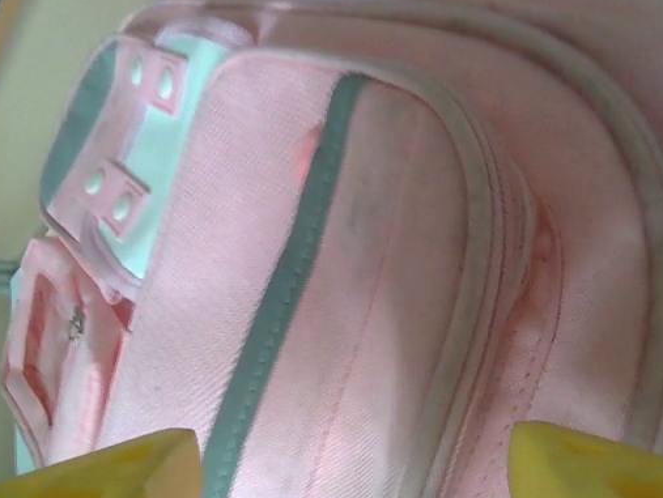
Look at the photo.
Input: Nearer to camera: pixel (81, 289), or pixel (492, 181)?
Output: pixel (492, 181)
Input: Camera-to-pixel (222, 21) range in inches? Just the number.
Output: 8.3
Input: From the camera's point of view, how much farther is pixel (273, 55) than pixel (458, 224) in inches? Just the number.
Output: 1.7
